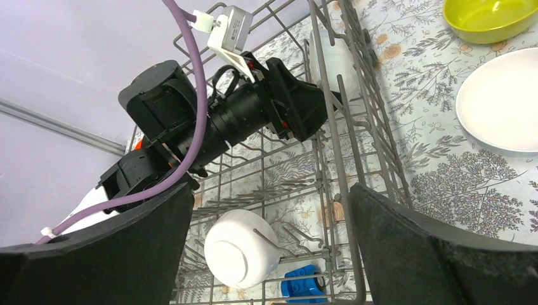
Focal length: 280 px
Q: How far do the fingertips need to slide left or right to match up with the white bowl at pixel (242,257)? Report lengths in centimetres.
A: 4 cm left
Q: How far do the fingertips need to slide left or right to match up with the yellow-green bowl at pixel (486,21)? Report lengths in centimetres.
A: 30 cm right
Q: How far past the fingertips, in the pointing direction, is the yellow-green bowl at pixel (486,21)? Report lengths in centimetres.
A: 31 cm
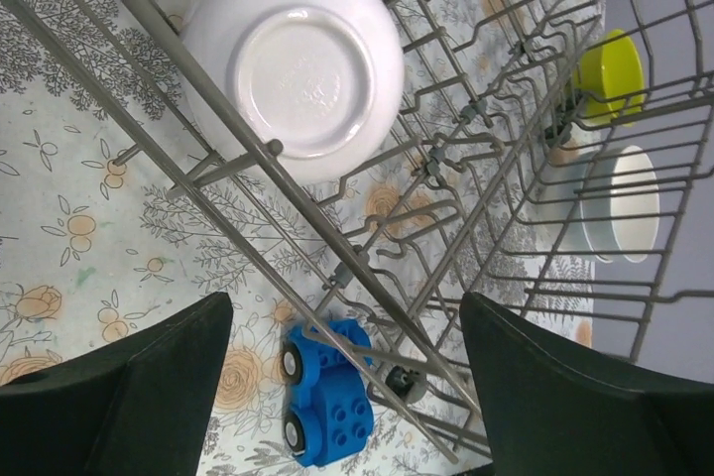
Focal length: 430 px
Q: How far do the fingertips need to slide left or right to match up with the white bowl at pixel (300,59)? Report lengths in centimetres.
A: 2 cm left
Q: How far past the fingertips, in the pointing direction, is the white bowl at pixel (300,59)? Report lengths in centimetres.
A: 8 cm
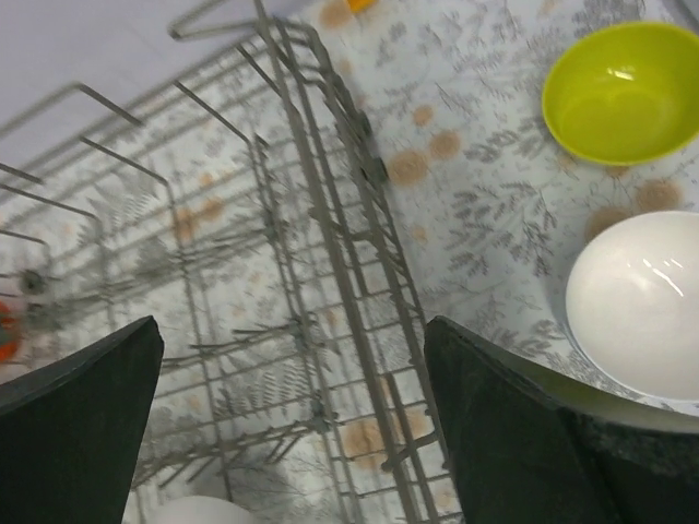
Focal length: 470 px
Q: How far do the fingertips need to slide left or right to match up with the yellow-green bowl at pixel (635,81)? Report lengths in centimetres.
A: 28 cm right
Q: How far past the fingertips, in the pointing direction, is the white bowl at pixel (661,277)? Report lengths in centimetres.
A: 14 cm
